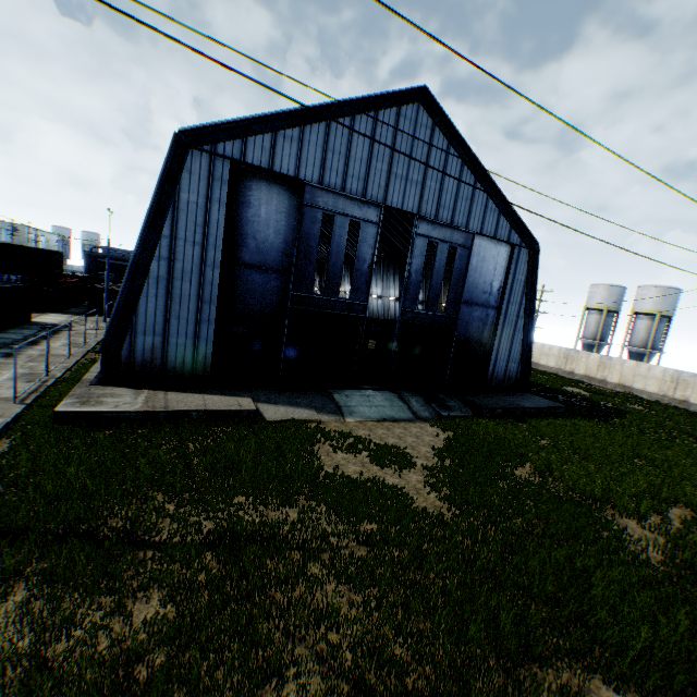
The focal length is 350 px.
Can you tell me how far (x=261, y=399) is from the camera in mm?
16719

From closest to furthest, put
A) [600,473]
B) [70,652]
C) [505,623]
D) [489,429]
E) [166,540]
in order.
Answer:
[70,652] → [505,623] → [166,540] → [600,473] → [489,429]

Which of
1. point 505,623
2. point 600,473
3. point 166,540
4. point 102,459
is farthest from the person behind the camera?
point 600,473

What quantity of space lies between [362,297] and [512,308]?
12.5 meters

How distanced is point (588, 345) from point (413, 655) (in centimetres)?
5302

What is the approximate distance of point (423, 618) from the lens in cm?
688

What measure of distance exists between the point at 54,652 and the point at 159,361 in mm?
12623

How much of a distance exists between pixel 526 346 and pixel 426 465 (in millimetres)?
18057

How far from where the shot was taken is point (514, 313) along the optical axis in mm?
25516

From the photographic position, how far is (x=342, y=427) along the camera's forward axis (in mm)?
16203

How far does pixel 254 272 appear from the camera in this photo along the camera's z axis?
57.7 feet

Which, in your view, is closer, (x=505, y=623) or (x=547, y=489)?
(x=505, y=623)

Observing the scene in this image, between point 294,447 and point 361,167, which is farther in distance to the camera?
point 361,167

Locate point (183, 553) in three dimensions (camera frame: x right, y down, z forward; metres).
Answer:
(-3.47, 4.31, 7.32)

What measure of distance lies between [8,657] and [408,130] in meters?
23.2

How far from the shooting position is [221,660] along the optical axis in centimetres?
544

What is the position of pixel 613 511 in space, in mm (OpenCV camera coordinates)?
(9316, 5719, 12242)

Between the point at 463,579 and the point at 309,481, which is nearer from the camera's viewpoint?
the point at 463,579

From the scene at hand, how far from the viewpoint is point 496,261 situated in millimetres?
23750

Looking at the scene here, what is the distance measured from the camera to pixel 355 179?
1838cm

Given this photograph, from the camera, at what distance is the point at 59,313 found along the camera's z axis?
34375mm

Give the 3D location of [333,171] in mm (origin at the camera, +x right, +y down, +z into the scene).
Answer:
(-751, -9045, 17812)

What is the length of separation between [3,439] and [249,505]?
8.36 meters
